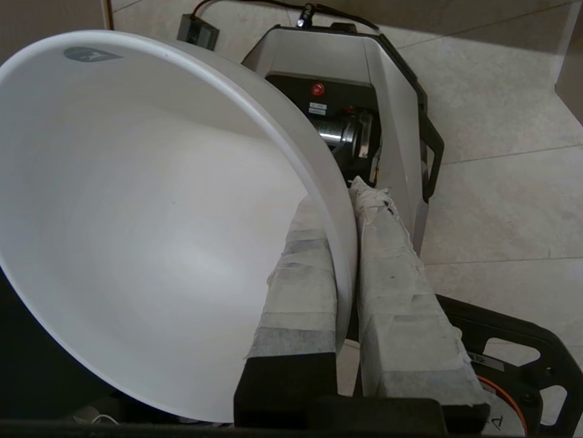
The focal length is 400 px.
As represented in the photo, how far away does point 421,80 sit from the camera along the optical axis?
1060 millimetres

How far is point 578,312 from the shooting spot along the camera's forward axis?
1197mm

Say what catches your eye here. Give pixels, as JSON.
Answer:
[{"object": "dish", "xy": [148, 226]}]

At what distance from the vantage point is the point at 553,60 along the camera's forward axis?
3.030 feet

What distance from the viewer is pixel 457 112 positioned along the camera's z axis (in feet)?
3.48

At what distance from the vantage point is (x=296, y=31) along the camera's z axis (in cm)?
87.7

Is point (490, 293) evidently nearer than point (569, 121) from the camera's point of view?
No

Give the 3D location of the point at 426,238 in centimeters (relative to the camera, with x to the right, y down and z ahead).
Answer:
(44.2, 6.4, 127.2)

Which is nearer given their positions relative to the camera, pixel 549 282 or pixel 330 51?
pixel 330 51

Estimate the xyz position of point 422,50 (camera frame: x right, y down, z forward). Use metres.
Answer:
(0.345, -0.442, 1.026)

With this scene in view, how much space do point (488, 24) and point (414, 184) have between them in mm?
435

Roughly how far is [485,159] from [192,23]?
0.93m

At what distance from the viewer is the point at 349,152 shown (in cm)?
102.0

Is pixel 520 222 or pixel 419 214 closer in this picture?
pixel 419 214

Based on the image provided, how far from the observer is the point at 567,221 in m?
1.08

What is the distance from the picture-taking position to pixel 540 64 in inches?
37.04

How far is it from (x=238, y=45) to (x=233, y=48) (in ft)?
0.06

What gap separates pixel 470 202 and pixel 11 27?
1.34m
